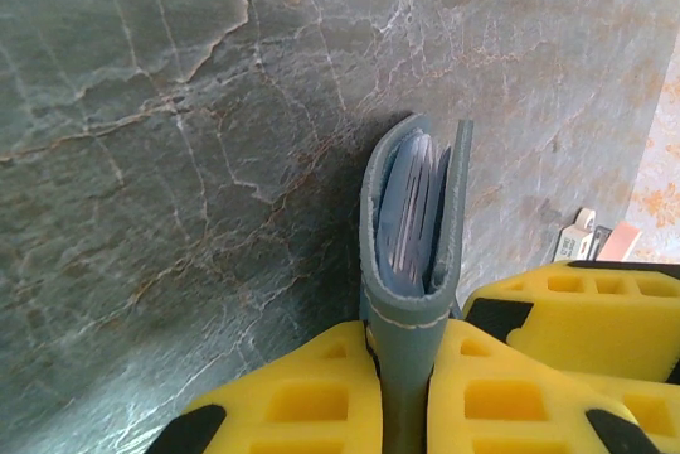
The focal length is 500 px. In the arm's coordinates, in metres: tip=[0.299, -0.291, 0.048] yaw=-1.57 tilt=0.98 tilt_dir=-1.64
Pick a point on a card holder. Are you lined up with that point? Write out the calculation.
Card holder: at (409, 206)
Where the gripper would land if lowered vertically: (273, 282)
Gap right in the image ≈ 0.016 m
Gap up in the image ≈ 0.021 m
Image right, in the arm's axes = (cos(yaw), sin(yaw)) = (cos(-1.57), sin(-1.57)) = (0.001, -1.000)
Image up, in the arm's axes = (-sin(yaw), cos(yaw)) = (1.000, 0.001)
Move = gap right · image right + gap up · image up = 0.016 · (0.001, -1.000) + 0.021 · (1.000, 0.001) = (0.021, -0.016) m
Target = tip + move = (0.299, -0.291) + (0.021, -0.016) = (0.320, -0.307) m
Distance to move = √(0.021² + (-0.016)²) = 0.026 m
Lined up (within 0.02 m)? 0.026 ≥ 0.02, so no
